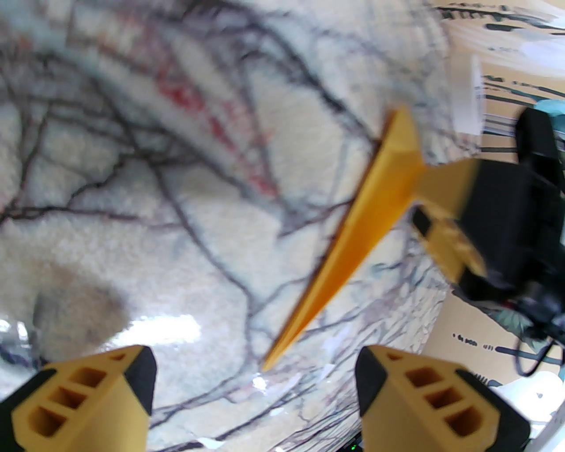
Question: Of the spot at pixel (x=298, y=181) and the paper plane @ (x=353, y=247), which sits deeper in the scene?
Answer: The paper plane @ (x=353, y=247) is the farther one.

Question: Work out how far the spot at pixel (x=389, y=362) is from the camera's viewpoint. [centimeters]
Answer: Roughly 7.2 centimeters from the viewpoint.

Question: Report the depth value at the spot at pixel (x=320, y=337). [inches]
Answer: That's 7.5 inches.

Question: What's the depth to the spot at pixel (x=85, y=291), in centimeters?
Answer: Close to 8.4 centimeters.

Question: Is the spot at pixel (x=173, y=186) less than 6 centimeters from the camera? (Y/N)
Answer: N

